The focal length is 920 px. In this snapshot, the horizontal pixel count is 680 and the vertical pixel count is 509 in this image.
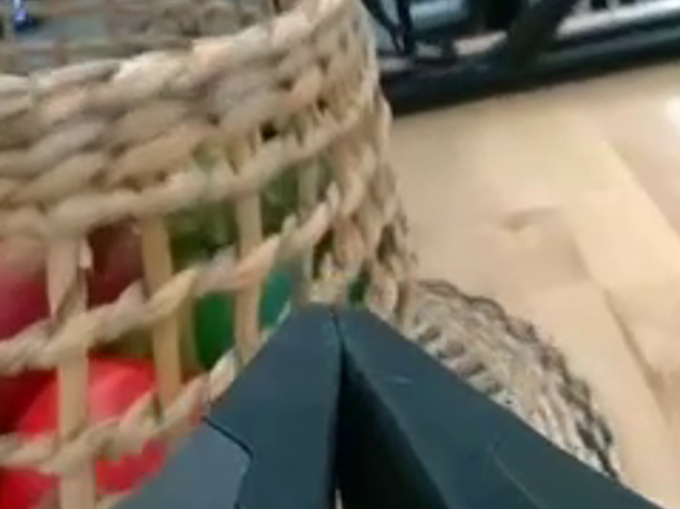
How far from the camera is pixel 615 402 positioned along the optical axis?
1.213 feet

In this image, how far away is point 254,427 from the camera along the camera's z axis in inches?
2.96

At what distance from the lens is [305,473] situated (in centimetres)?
6.8

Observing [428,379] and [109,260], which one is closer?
[428,379]

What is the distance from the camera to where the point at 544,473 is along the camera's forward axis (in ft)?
0.23

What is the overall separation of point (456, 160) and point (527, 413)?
0.28 meters

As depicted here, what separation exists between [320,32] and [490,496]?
0.17 m

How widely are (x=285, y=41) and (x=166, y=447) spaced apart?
0.10 meters

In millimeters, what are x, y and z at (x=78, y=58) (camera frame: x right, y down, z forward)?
(-128, -96, 436)

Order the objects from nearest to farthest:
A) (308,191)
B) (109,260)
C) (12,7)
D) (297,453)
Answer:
(297,453) → (109,260) → (308,191) → (12,7)

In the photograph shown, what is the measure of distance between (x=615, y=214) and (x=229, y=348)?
0.34m

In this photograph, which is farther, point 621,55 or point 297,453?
point 621,55

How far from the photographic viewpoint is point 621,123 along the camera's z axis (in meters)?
0.62

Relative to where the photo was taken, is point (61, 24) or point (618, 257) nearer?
point (61, 24)

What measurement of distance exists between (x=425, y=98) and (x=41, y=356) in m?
0.56

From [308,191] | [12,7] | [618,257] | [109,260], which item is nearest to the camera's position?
[109,260]

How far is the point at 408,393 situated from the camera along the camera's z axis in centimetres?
8.3

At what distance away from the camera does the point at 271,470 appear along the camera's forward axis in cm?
6.8

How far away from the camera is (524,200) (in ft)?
1.78

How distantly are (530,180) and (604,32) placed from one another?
240mm

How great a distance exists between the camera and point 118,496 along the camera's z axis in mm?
199

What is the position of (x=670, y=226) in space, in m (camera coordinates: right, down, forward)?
(0.165, -0.015, 0.485)

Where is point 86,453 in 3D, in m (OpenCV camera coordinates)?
(-0.054, 0.042, 0.193)
